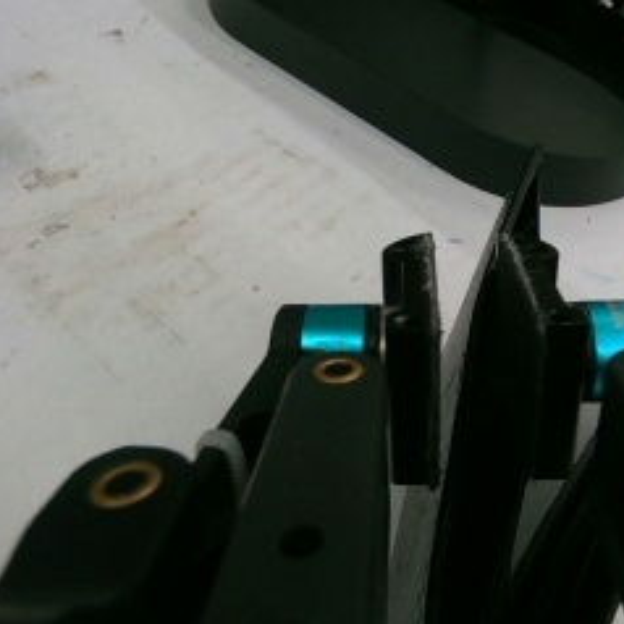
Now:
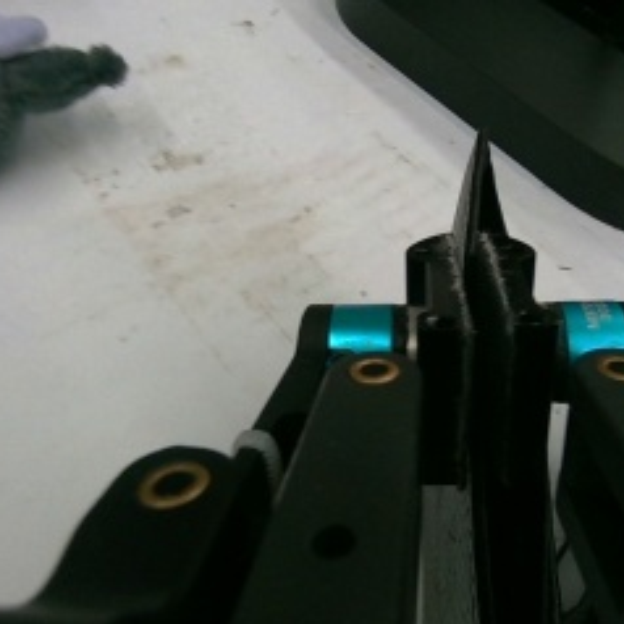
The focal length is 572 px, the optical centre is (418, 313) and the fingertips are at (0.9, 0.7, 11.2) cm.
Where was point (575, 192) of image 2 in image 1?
[461, 167]
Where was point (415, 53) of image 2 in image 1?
[291, 48]
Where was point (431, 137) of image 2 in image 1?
[315, 129]
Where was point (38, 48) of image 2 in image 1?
out of view
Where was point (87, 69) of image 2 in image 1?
out of view
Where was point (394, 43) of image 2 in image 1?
[272, 40]
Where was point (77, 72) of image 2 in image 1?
out of view
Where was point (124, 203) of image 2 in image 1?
out of view
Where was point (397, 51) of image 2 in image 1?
[275, 48]
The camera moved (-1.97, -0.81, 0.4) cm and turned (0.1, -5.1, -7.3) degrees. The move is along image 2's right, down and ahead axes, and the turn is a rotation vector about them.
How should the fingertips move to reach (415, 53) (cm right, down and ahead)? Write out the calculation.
In image 1: (291, 48)
Lens distortion: small
With the camera's turn undone = (291, 48) rotated by (-0.1, 5.1, 7.3) degrees = (377, 42)
Disparity in x = 377 − 415 = -38 px
Pixels from centre = 377 − 418 = -41 px
Depth = (focal length × move right − pixels from centre × move ahead) ÷ disparity = (572 × (-1.97) − (-41) × 0.4) ÷ (-38) = (-1126.84 − (-16.4)) ÷ (-38) = -1110.44 ÷ (-38) = 29.2 cm
Right of the camera = (x − centre x) × depth ÷ focal length = (415 − 418) × 29.2 ÷ 572 = -0.2 cm
Down from the camera = (y − centre y) × depth ÷ focal length = (53 − 313) × 29.2 ÷ 572 = -13.3 cm
Offset = (right, down, depth) − fingertips = (-0.2, -13.3, 29.2) − (0.9, 0.7, 11.2) = (-1.1, -14.0, 18.0) cm
Would the fingertips close on that exact spot? no
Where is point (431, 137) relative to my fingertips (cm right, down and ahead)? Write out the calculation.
In image 1: (315, 129)
Lens distortion: small
With the camera's turn undone = (315, 129) rotated by (-0.1, 5.1, 7.3) degrees = (391, 124)
Disparity in x = 391 − 431 = -40 px
Pixels from centre = 391 − 418 = -27 px
Depth = (focal length × move right − pixels from centre × move ahead) ÷ disparity = (572 × (-1.97) − (-27) × 0.4) ÷ (-40) = (-1126.84 − (-10.8)) ÷ (-40) = -1116.04 ÷ (-40) = 27.9 cm
Right of the camera = (x − centre x) × depth ÷ focal length = (431 − 418) × 27.9 ÷ 572 = 0.6 cm
Down from the camera = (y − centre y) × depth ÷ focal length = (137 − 313) × 27.9 ÷ 572 = -8.6 cm
Offset = (right, down, depth) − fingertips = (0.6, -8.6, 27.9) − (0.9, 0.7, 11.2) = (-0.3, -9.3, 16.7) cm
Would the fingertips close on that exact spot? no
